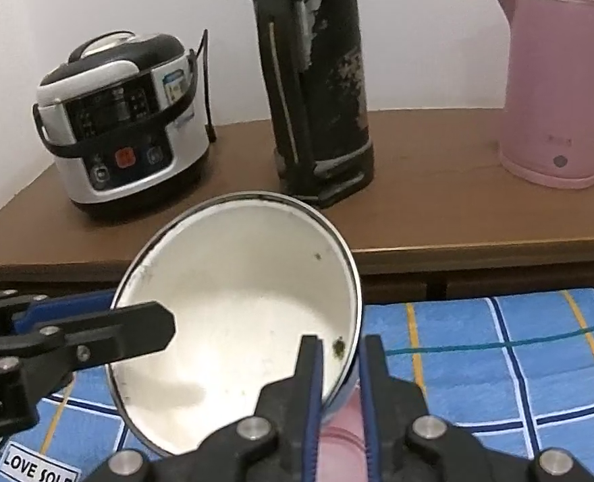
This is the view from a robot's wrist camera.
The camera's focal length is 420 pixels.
(1) Give a pixel on the blue checked cloth, and its distance along the optical axis in cm. Write "absent" for anything that's not in the picture.
Solution: (x=537, y=377), 27.1cm
(2) depth from camera for the surface at (x=430, y=311)
Solution: Around 35.4cm
(3) depth of the surface at (x=568, y=67)
Solution: Around 33.7cm
